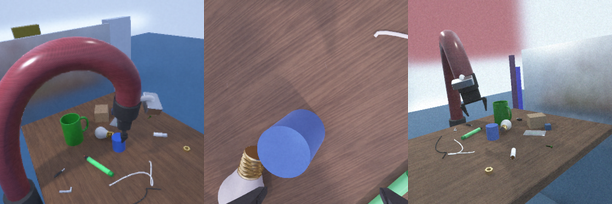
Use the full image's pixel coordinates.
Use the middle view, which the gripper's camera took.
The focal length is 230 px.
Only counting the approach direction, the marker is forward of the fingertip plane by 9.1 cm.
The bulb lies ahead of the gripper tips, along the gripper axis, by 9.9 cm.
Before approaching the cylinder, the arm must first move 3.0 cm to the left and 1.0 cm up.
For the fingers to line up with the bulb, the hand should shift 8.6 cm to the left.
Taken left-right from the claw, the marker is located 7.3 cm to the right.
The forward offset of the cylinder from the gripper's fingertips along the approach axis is 6.2 cm.
